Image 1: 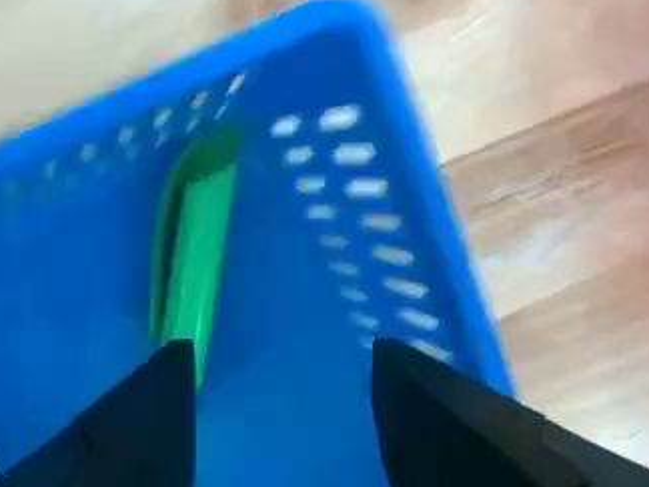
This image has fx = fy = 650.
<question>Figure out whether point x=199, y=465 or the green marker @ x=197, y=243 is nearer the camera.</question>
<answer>It's the green marker @ x=197, y=243.</answer>
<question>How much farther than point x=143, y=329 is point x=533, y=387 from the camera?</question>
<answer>Estimated 1.6 inches.</answer>
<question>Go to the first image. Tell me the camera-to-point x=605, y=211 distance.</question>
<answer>I'd say 7.7 inches.</answer>
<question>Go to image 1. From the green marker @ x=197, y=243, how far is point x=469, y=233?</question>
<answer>Somewhere around 3.1 inches.</answer>
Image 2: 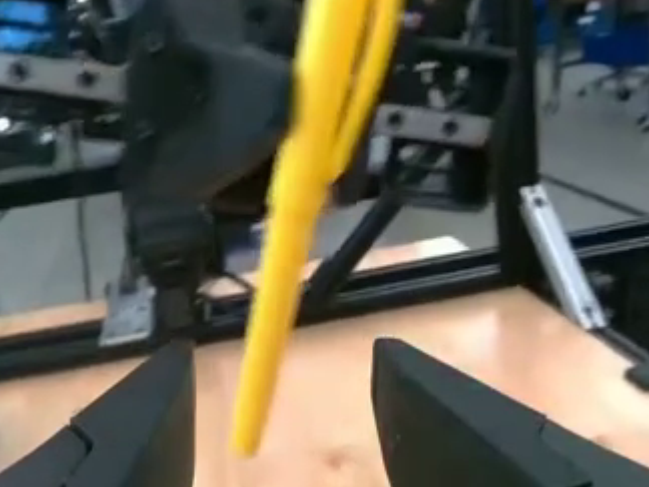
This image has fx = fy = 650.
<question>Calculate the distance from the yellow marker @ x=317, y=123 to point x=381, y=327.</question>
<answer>They're about 21.1 inches apart.</answer>
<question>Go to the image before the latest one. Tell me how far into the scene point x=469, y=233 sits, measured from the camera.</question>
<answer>7.3 inches from the camera.</answer>
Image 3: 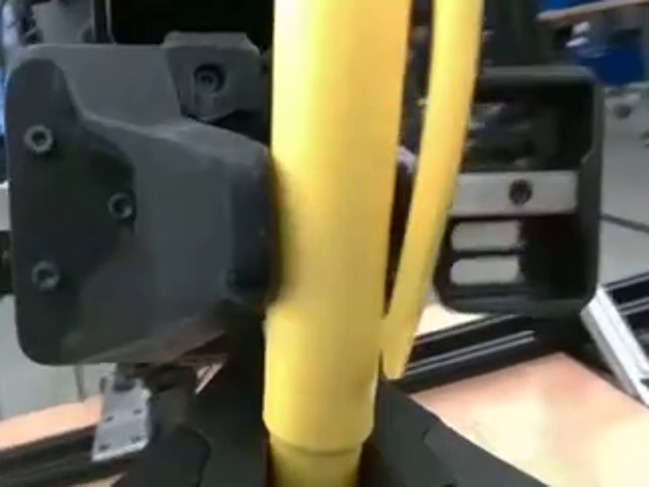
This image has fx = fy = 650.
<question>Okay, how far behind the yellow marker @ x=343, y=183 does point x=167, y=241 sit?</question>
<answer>Close to 0.9 inches.</answer>
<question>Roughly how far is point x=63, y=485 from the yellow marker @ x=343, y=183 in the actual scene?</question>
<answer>About 23.9 inches, straight-line.</answer>
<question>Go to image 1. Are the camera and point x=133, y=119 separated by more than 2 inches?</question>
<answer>Yes</answer>
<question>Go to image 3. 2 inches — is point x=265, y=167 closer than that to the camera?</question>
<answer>No</answer>
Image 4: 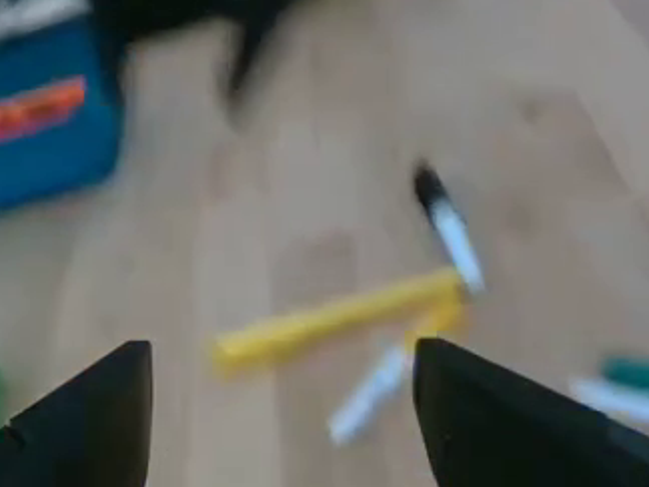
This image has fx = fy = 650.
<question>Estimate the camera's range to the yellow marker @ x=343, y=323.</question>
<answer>About 13.2 inches.</answer>
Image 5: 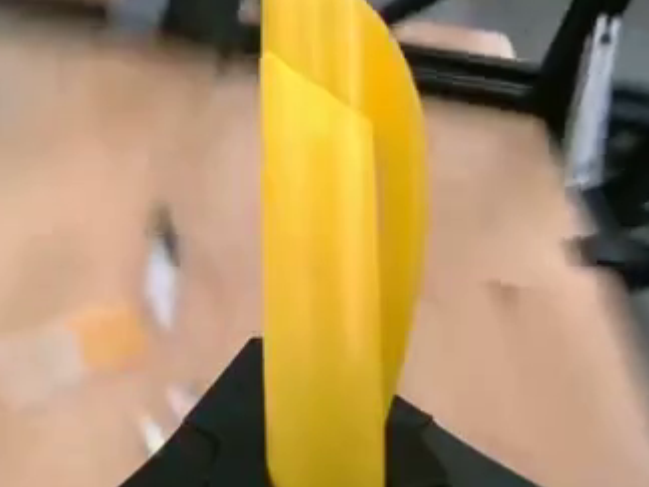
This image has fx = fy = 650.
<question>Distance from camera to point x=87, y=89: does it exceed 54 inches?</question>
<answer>No</answer>
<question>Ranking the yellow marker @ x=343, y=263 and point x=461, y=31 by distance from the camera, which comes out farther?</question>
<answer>Farther: point x=461, y=31</answer>
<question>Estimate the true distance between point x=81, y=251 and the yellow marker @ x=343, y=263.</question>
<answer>About 15.2 inches apart.</answer>
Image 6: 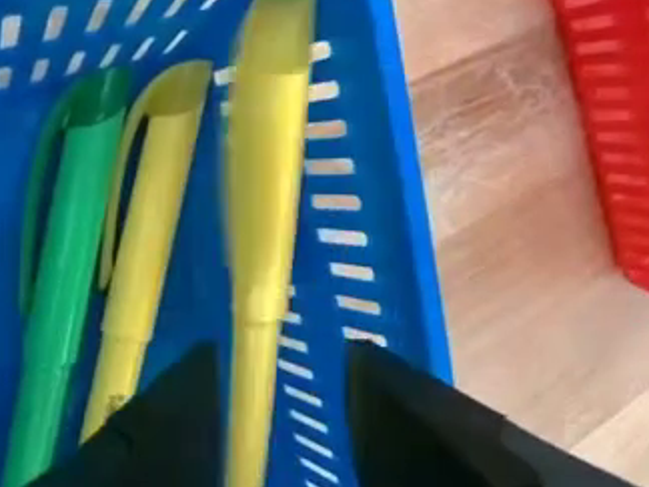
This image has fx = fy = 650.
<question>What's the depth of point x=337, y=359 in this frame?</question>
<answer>Roughly 5.7 inches.</answer>
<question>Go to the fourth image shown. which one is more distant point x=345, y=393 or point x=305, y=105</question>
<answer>point x=305, y=105</answer>
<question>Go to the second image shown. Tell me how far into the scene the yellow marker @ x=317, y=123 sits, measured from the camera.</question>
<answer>5.4 inches or so.</answer>
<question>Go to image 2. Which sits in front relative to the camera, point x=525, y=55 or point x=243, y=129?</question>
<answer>Point x=243, y=129 is nearer.</answer>
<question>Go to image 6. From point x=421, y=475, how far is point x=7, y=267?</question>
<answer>It comes to 4.1 inches.</answer>
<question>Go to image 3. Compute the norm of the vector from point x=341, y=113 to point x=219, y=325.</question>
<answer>About 1.2 inches, straight-line.</answer>
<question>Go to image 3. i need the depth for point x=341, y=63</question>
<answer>Its depth is about 2.4 inches.</answer>
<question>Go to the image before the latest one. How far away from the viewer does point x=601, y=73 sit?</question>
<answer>24.3 inches from the camera.</answer>
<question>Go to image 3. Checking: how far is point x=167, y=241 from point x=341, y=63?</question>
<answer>It's about 1.5 inches.</answer>
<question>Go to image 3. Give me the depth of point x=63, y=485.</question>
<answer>Its depth is about 22.5 inches.</answer>
